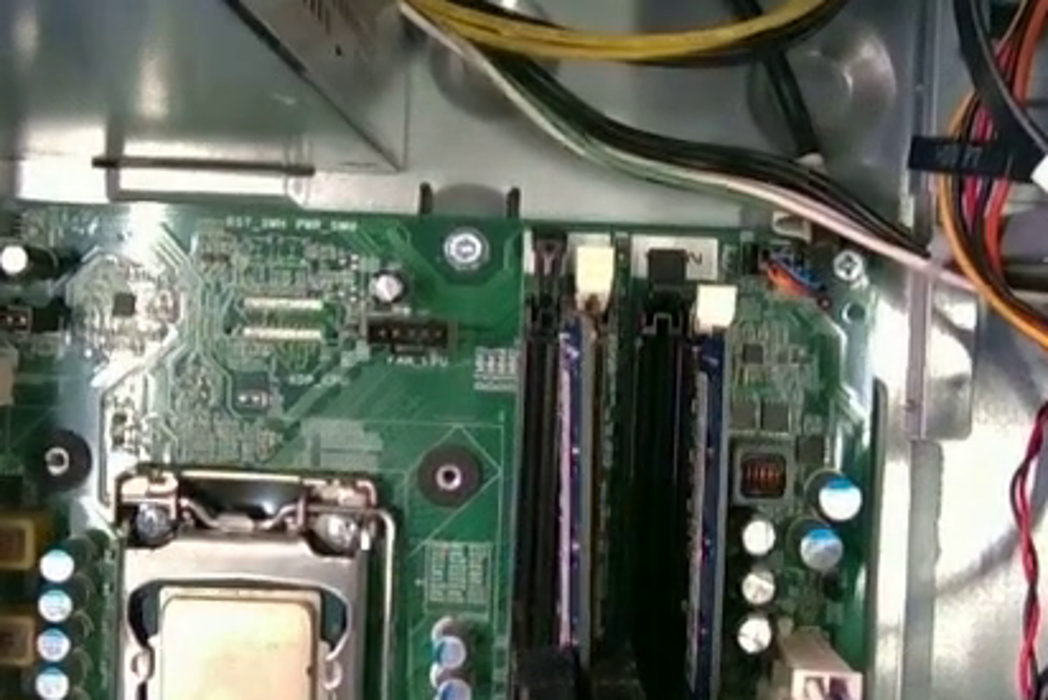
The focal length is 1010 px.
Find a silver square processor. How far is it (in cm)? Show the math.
Location: (232, 691)
Endpoints: (153, 675), (319, 675)
Apparent size = 319 − 153 = 166 px
Real size ≈ 3.1 cm
Distance = focal length × real size / apparent size = 1010 × 3.1 / 166 = 18.9 cm
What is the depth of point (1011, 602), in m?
0.201
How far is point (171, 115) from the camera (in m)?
0.144
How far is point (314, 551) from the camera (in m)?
0.187
